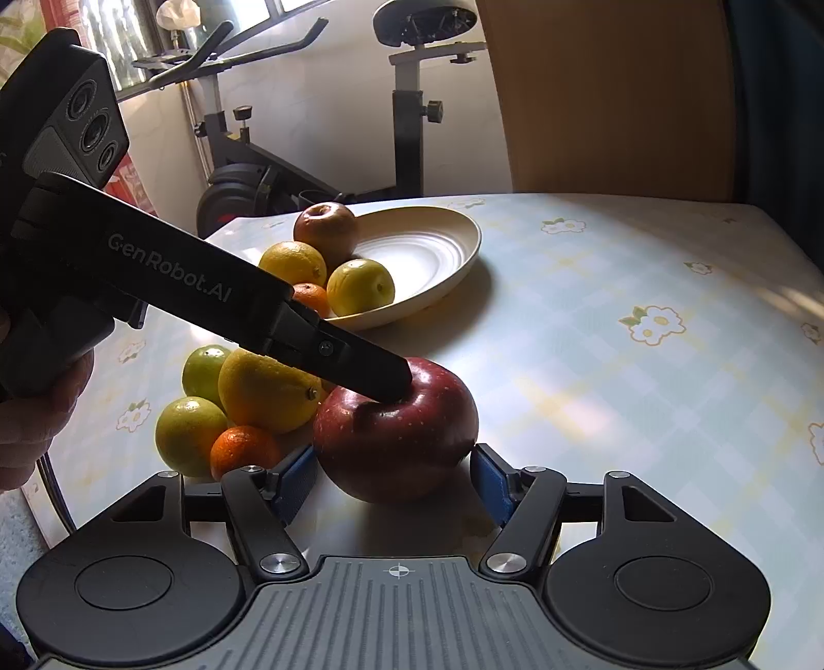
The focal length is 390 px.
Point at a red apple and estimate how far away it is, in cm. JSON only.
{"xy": [381, 452], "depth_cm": 12.0}
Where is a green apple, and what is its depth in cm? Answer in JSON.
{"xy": [361, 284], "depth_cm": 25.4}
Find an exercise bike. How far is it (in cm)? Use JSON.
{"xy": [250, 182], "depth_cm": 95.5}
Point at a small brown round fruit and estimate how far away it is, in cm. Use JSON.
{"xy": [327, 227], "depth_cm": 32.9}
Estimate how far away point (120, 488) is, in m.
0.218
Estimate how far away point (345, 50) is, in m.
0.855
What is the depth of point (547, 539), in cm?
6.4
